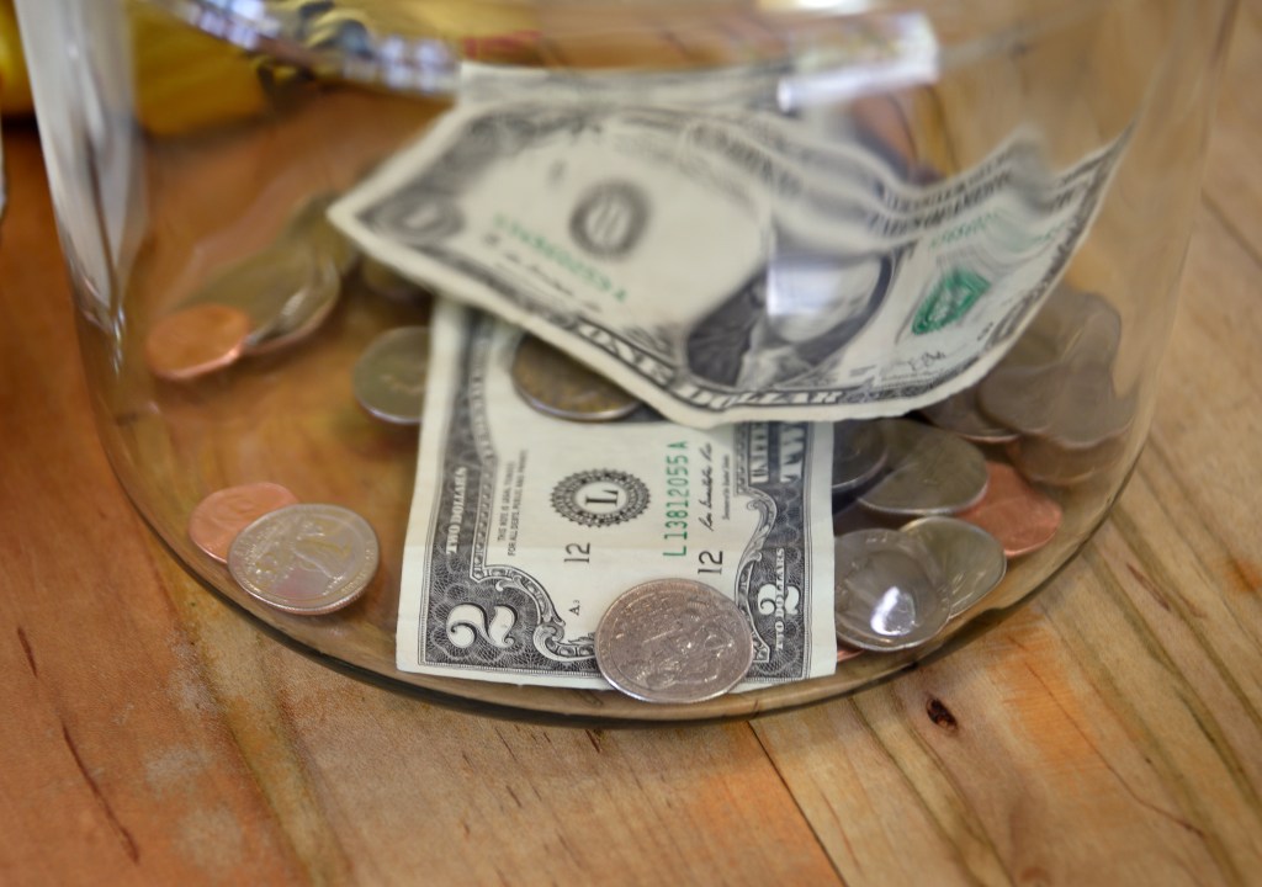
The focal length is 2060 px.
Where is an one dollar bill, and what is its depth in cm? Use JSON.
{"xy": [728, 253], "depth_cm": 35.4}
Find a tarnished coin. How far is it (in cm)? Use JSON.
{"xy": [1059, 403], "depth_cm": 32.5}
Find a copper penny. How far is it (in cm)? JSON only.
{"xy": [233, 515], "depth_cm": 31.3}
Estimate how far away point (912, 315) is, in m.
0.323
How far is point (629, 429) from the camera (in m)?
0.331
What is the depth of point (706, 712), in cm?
28.7
